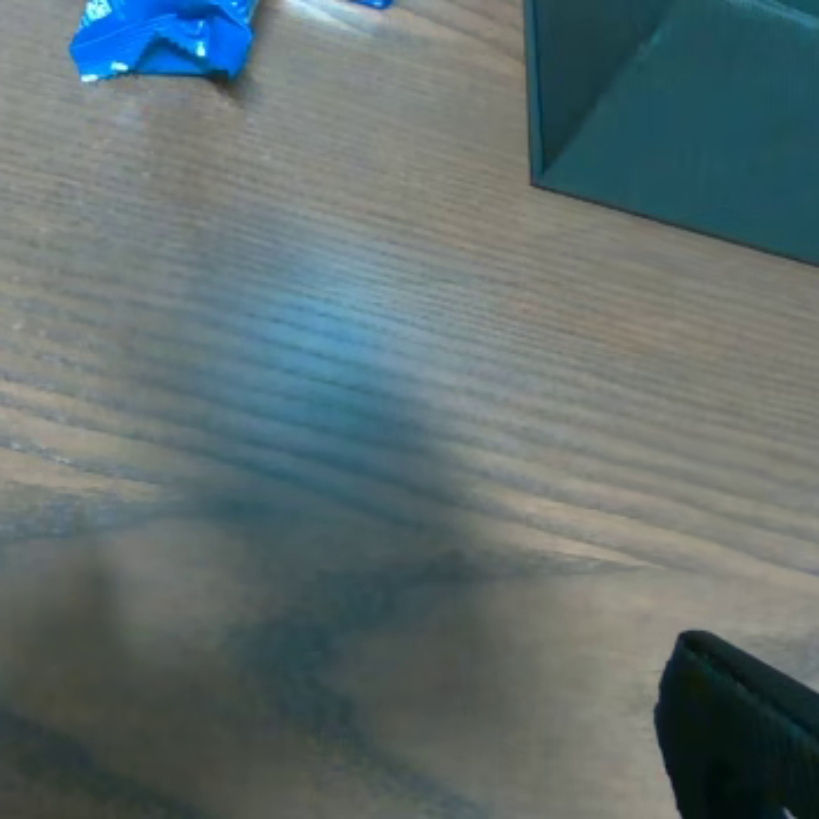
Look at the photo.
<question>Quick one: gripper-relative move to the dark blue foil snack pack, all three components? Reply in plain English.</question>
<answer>Travel 4.5 centimetres to the left, 7.4 centimetres up and 18.5 centimetres forward.</answer>
